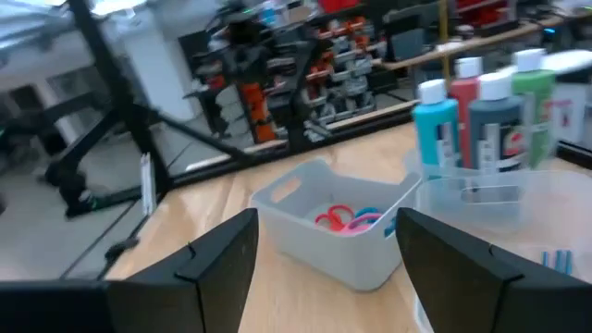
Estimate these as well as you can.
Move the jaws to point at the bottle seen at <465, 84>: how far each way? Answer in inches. The move is 8.6 inches right and 0.8 inches up.
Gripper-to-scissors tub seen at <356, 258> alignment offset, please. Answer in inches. Adjust 1.8 inches right and 5.0 inches down.
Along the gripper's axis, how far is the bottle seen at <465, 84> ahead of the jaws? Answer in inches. 12.9 inches more.
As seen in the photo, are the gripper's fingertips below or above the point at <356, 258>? The gripper's fingertips appear above the point at <356, 258> in the photo.
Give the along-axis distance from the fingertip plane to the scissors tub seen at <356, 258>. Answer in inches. It's 5.6 inches.
